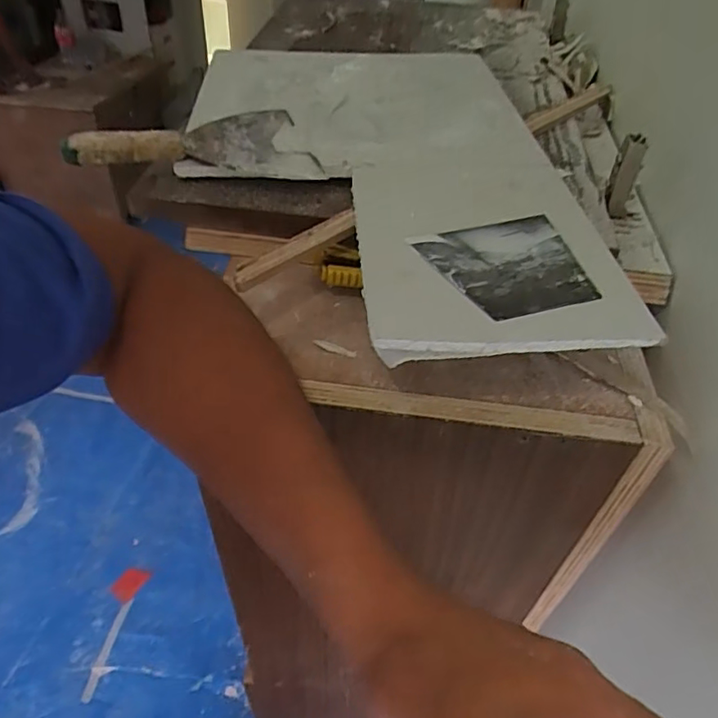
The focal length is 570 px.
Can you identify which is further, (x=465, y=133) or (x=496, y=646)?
(x=465, y=133)

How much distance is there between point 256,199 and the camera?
1.497 ft

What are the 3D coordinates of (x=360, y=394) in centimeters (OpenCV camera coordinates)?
(0.1, 2.3, 37.5)

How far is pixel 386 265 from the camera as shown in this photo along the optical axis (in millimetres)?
383

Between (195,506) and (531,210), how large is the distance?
1.853 meters

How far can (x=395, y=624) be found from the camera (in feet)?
0.714

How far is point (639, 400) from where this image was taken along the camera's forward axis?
1.248 feet

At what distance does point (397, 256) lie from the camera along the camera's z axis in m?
0.386

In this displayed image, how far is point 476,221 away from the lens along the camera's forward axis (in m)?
0.405

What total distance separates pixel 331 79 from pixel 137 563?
176.4 centimetres

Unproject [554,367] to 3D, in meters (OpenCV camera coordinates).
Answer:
(0.136, 0.006, 0.397)

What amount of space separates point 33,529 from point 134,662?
25.35 inches

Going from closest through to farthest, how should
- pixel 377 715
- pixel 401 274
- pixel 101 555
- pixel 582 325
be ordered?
pixel 377 715 < pixel 582 325 < pixel 401 274 < pixel 101 555

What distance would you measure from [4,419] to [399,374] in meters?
2.410

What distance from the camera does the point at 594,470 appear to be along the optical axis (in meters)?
0.383

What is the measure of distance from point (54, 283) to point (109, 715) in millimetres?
1736

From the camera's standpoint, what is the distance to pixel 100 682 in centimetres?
162.7

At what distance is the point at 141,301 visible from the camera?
330mm

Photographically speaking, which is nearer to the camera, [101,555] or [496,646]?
[496,646]

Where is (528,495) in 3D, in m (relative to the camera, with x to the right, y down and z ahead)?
(0.124, 0.099, 0.415)

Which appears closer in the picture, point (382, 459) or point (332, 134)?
point (382, 459)

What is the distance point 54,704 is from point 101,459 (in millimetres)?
864

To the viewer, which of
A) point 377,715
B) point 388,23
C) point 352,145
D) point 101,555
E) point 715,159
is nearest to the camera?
point 377,715
